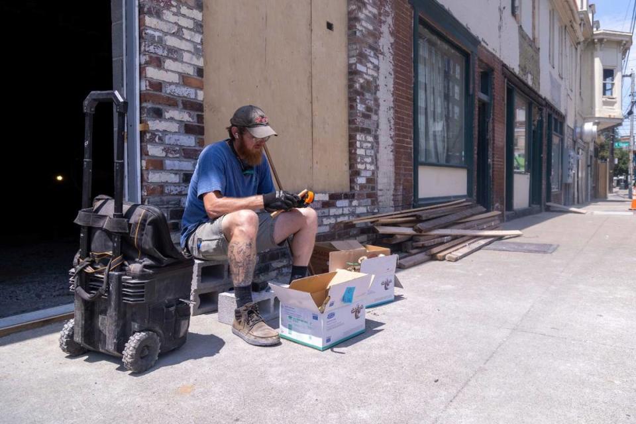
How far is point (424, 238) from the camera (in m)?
6.234
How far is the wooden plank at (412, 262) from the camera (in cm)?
566.8
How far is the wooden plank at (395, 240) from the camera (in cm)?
608.2
